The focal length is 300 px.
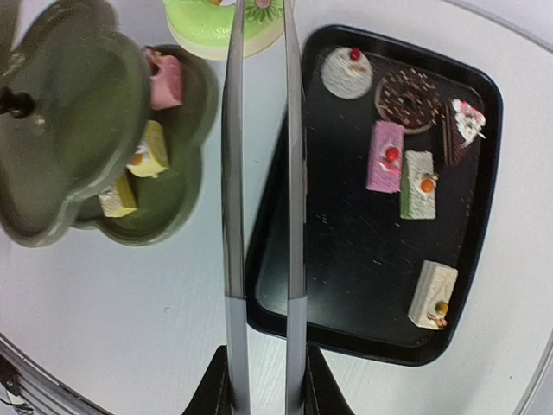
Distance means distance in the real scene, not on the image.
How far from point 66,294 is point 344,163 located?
414 millimetres

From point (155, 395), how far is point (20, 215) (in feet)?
0.940

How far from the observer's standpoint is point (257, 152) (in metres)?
0.316

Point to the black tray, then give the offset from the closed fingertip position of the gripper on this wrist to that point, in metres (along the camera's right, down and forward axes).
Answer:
(363, 259), offset (0.098, 0.002, 0.205)

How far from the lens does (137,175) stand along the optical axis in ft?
1.009

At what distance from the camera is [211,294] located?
0.320 m

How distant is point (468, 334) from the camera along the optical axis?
0.279 meters

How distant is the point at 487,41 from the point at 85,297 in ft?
2.130

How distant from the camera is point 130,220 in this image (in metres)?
0.326

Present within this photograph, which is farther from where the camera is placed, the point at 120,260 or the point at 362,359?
the point at 120,260

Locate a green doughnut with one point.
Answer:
[207,26]

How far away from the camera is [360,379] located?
29.5 centimetres

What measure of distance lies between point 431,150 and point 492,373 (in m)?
0.301

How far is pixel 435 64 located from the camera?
0.276 meters

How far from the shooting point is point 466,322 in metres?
0.280

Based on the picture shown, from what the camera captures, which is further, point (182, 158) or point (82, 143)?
point (182, 158)

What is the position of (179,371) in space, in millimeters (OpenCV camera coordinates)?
(-115, 206, 325)

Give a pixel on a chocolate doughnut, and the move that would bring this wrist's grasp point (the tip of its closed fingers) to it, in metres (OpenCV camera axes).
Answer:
[406,95], offset (0.139, -0.167, 0.174)

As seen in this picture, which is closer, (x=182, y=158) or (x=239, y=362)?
(x=239, y=362)

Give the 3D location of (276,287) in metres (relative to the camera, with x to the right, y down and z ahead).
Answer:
(0.006, 0.085, 0.310)
